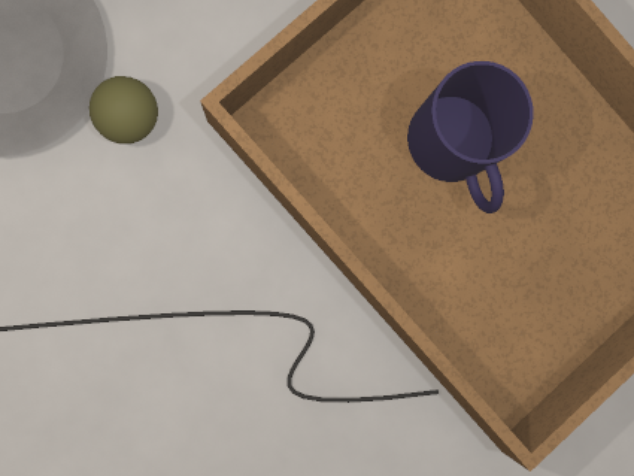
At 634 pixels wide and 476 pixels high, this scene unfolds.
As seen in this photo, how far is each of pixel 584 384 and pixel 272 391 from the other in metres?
0.27

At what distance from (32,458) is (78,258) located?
0.583ft

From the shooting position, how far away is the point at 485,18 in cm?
70.5

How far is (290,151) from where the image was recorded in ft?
2.25

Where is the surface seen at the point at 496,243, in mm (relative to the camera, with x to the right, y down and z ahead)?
(164, 6, 692)

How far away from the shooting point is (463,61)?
0.70 meters

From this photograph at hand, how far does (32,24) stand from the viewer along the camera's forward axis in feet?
2.22

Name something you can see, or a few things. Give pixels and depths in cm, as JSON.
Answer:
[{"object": "ball", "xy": [123, 109], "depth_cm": 62.5}, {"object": "mug", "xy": [473, 126], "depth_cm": 69.4}]

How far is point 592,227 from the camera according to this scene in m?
0.70

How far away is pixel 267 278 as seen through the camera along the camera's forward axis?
679 millimetres

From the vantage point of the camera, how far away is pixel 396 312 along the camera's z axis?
23.99 inches

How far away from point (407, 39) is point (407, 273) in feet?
0.70

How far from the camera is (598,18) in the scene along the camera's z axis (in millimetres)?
637

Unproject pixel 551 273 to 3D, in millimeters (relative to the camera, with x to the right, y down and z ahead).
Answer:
(215, 33, 693)
